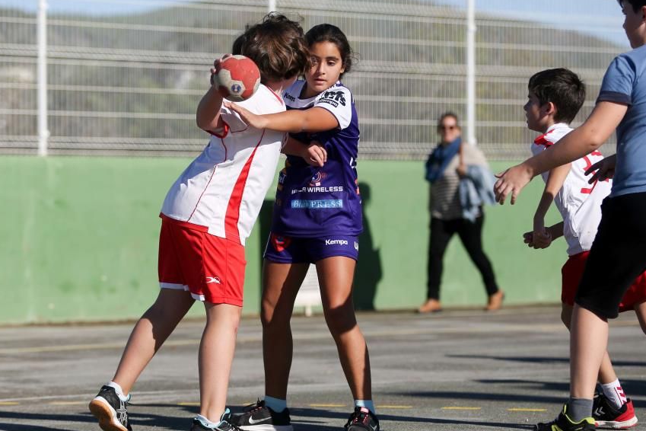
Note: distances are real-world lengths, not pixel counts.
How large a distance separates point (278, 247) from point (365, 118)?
17.2 meters

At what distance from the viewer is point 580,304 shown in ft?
35.9

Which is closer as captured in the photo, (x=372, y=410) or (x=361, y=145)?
(x=372, y=410)

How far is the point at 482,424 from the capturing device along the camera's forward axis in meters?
13.3

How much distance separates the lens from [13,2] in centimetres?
2667

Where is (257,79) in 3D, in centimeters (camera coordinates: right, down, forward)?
(-27, -55, 1134)

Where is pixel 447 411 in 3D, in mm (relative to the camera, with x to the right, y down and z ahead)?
(643, 1017, 14405)

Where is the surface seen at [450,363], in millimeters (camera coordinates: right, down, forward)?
(909, 1059, 19873)

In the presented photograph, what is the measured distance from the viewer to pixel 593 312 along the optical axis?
1088 centimetres

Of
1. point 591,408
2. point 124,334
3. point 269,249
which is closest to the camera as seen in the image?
point 591,408

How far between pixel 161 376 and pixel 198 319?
9221 mm

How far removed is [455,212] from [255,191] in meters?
17.2

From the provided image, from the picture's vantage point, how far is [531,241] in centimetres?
1316

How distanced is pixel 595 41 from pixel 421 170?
327 centimetres

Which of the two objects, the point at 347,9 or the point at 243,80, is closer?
the point at 243,80

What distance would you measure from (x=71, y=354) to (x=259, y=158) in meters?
9.58

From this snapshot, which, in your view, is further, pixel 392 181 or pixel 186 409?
pixel 392 181

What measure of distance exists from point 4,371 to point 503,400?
473cm

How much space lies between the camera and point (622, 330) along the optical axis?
81.9 ft

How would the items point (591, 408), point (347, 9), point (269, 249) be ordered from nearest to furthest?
point (591, 408), point (269, 249), point (347, 9)

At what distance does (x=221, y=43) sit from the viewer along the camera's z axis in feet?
94.1

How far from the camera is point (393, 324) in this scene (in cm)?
2639

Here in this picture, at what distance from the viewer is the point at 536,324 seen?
26.6 meters
